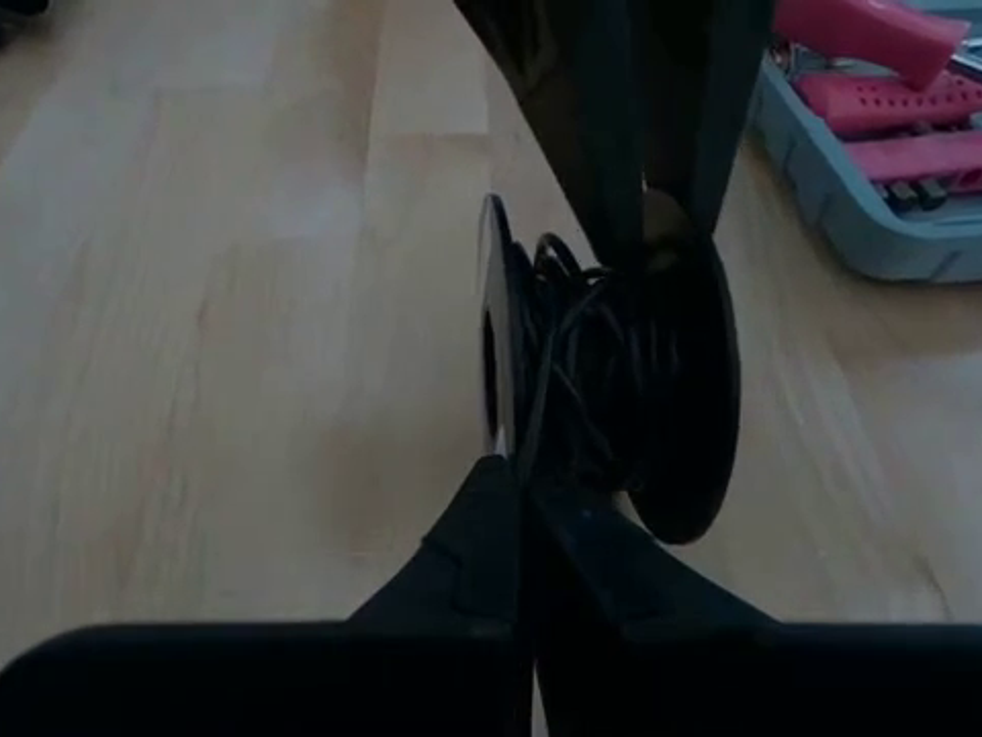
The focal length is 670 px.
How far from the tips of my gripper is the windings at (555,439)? Close to 0.011 m.
